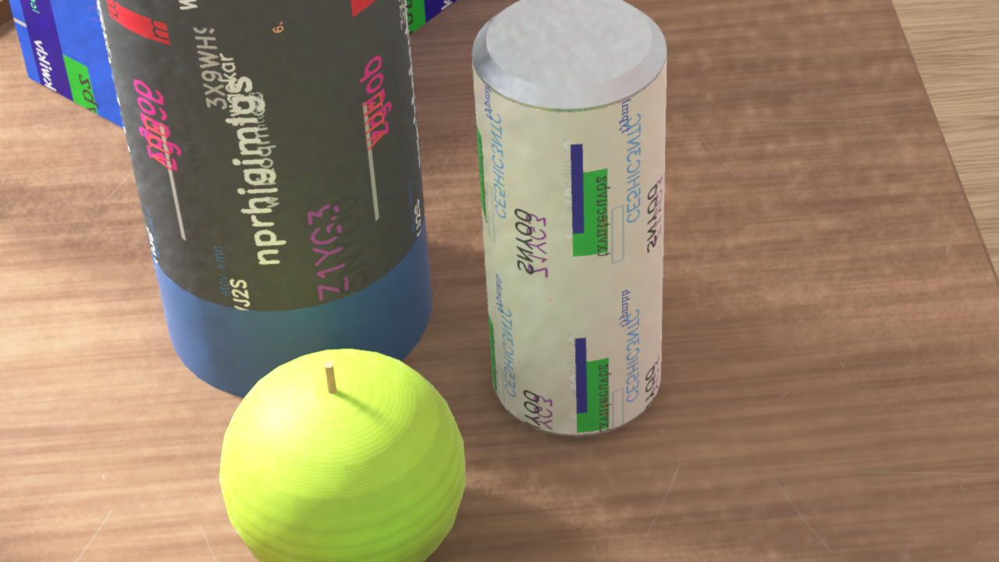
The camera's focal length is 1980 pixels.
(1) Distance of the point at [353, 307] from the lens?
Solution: ~23.9 inches.
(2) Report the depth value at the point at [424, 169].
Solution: ~27.9 inches.
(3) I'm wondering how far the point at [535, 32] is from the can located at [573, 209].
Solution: ~1.9 inches.
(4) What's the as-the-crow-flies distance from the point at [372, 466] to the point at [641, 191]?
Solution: ~4.2 inches.
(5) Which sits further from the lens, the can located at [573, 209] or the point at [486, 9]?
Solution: The point at [486, 9].
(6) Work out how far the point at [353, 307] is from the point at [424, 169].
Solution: ~4.5 inches.
